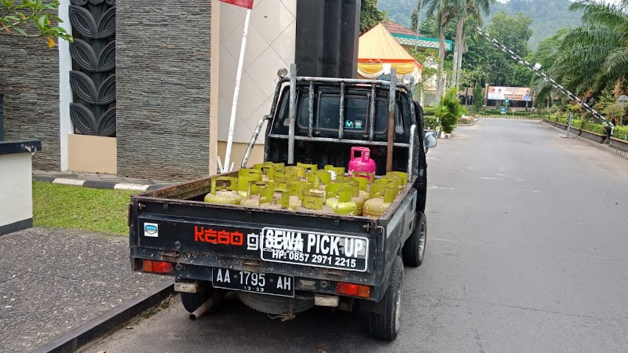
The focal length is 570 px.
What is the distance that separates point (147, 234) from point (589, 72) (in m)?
32.7

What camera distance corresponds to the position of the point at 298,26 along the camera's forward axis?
1211cm

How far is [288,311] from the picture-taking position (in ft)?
13.9

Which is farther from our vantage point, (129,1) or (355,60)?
(355,60)

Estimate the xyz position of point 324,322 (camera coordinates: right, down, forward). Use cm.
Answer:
(9, 130, 504)

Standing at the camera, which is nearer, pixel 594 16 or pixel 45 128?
pixel 45 128

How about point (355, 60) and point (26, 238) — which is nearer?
point (26, 238)

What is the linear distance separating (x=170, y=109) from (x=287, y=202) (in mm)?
6960

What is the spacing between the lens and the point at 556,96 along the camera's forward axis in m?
52.5

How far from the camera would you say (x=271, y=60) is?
11984 millimetres

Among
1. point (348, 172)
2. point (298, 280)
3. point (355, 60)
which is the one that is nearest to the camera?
point (298, 280)

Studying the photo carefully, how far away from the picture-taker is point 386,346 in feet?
15.1

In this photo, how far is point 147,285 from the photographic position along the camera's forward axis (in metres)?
5.43

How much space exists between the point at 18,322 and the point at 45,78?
306 inches

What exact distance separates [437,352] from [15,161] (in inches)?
214

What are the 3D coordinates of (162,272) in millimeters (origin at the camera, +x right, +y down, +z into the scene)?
(-1118, 711, 4188)

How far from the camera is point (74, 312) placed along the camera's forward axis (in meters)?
4.73

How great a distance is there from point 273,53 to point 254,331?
8209 mm

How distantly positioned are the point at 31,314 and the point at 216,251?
6.11 feet

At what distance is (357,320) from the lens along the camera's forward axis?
5.13 metres

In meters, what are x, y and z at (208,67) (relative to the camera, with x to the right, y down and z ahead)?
(-1.93, -2.00, 10.34)

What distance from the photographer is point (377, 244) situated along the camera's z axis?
12.2ft

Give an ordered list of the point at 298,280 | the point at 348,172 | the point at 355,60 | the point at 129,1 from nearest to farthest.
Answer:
the point at 298,280, the point at 348,172, the point at 129,1, the point at 355,60
